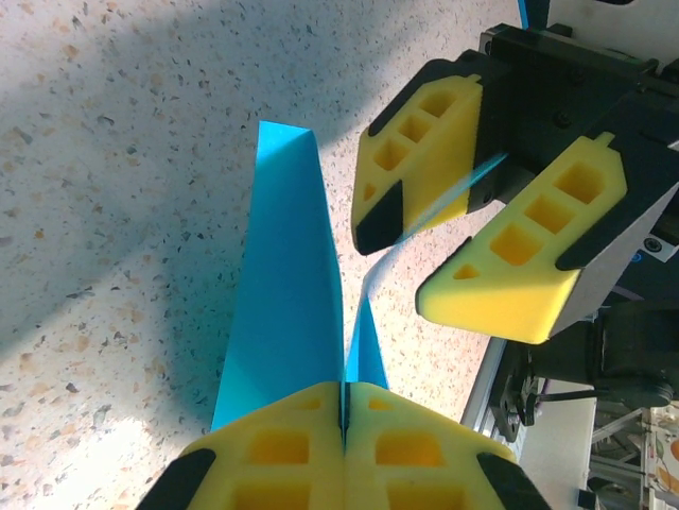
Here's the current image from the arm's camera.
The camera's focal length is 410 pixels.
Comparing the spot at pixel 505,343 with the spot at pixel 508,336, the nearer to the camera is the spot at pixel 508,336.
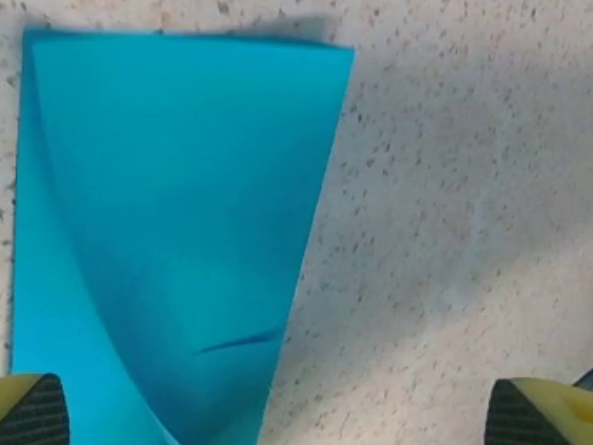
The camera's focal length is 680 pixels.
Comparing the spot at pixel 75,268 with the spot at pixel 578,426, the nearer to the camera is the spot at pixel 578,426.
